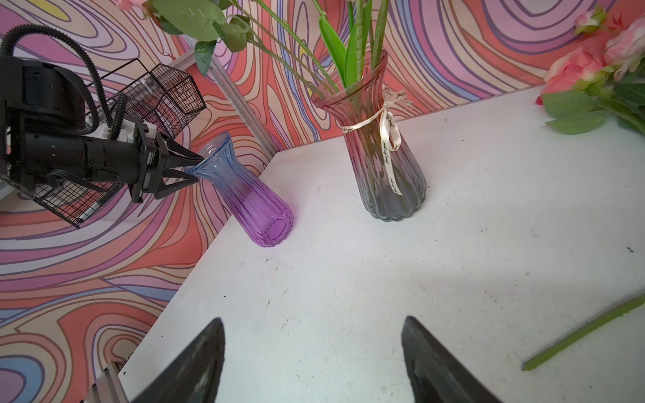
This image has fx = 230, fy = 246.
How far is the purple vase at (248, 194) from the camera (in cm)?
43.7
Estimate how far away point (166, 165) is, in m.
0.335
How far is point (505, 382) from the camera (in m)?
0.196
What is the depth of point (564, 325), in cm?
19.9
